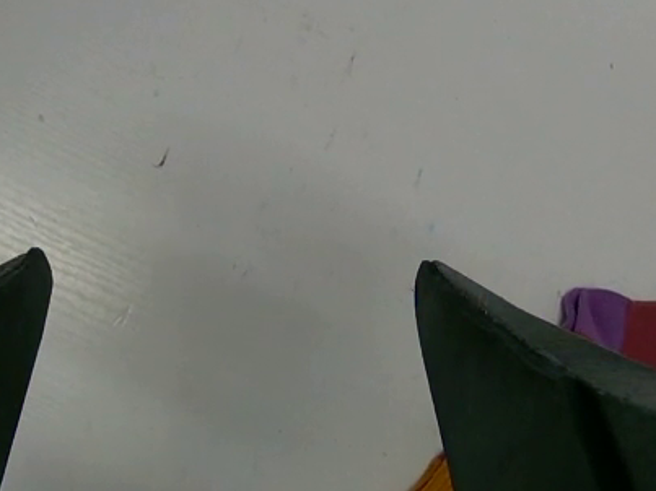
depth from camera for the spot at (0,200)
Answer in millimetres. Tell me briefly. The camera sees the spot at (0,200) at a depth of 313 millimetres.
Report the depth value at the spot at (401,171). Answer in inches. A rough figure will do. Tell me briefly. The spot at (401,171) lies at roughly 16 inches from the camera.
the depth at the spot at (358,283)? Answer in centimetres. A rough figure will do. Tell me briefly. The spot at (358,283) lies at roughly 39 centimetres from the camera.
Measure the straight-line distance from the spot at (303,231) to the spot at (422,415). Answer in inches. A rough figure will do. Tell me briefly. The distance of the spot at (303,231) from the spot at (422,415) is about 5 inches.
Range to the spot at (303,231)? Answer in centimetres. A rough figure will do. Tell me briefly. Measured from the camera, the spot at (303,231) is 38 centimetres away.
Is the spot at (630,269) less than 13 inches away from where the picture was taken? Nope
